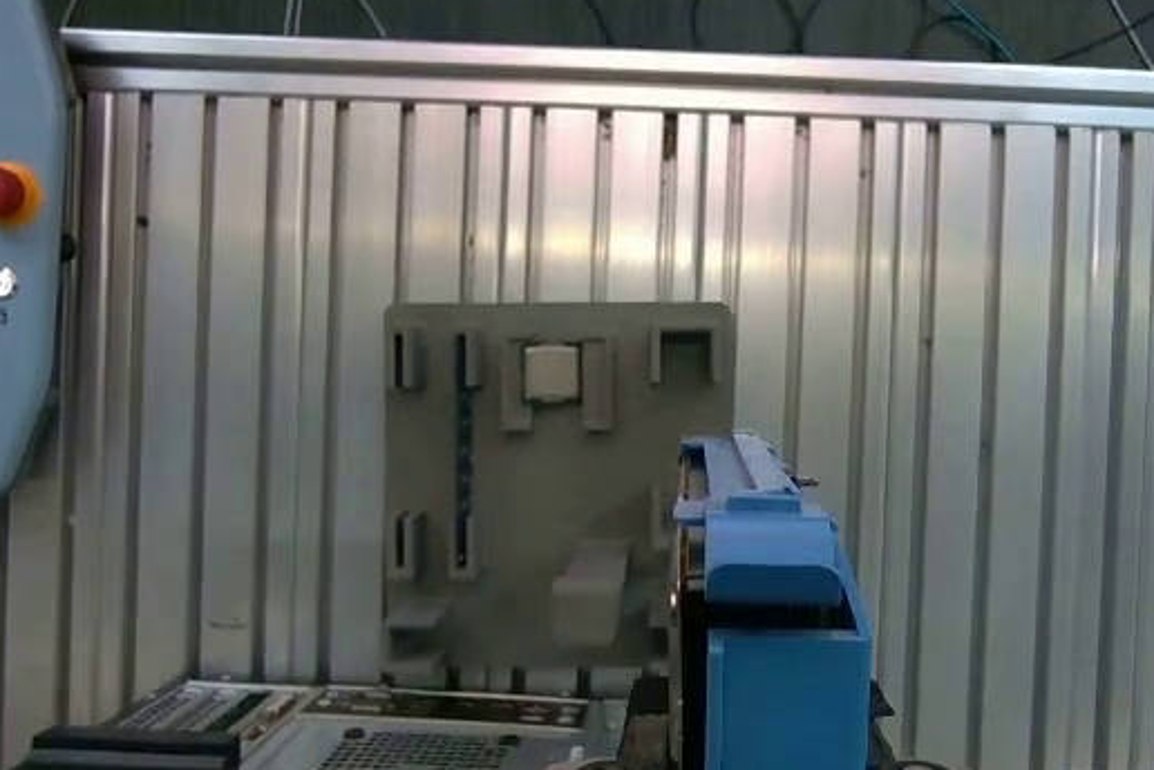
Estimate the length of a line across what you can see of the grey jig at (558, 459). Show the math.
Real size ≈ 23.6 cm
Edges: (556, 692), (560, 303)
Size in pixels = √((560 − 556)² + (692 − 303)²) = 389 px
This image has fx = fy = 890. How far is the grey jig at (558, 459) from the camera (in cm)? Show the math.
Distance = focal length × real size ÷ size in pixels = 890 × 23.6 ÷ 389 = 54.0 cm
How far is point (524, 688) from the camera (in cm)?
53.8
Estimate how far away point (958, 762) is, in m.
0.541
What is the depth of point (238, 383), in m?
0.536
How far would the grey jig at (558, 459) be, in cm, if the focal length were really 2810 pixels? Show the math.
Distance = focal length × real size ÷ size in pixels = 2810 × 23.6 ÷ 389 = 170.5 cm
